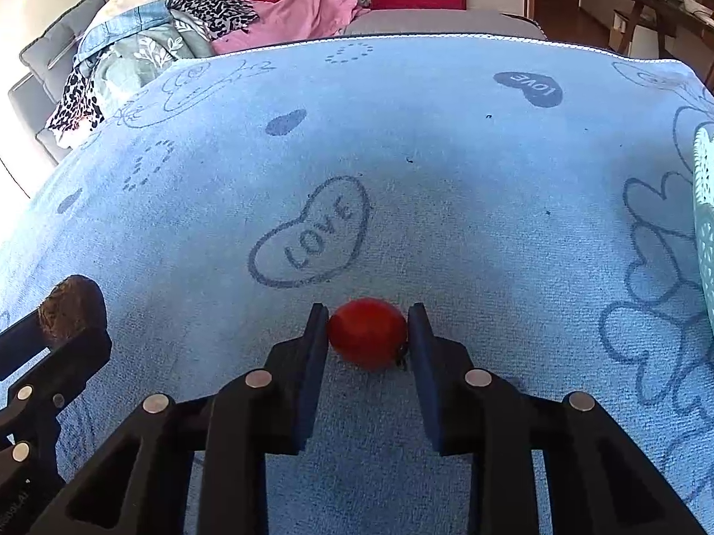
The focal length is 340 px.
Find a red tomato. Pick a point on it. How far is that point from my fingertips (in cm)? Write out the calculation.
Where the fingertips would meet: at (367, 323), depth ≈ 12.9 cm
Red tomato: at (367, 330), depth ≈ 11.5 cm
Ahead = object depth - fingertip depth = 11.5 - 12.9 = -1.4 cm
Right of the fingertips ≈ 0.0 cm
Down from the fingertips ≈ -0.2 cm
Straight-line distance = √(ahead² + right² + down²) = √((-1.4)² + 0.0² + (-0.2)²) = 1.4 cm
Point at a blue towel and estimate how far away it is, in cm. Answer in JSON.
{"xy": [504, 184], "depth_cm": 18.6}
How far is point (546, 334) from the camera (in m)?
0.125
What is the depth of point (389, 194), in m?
0.193
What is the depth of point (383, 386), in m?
0.124
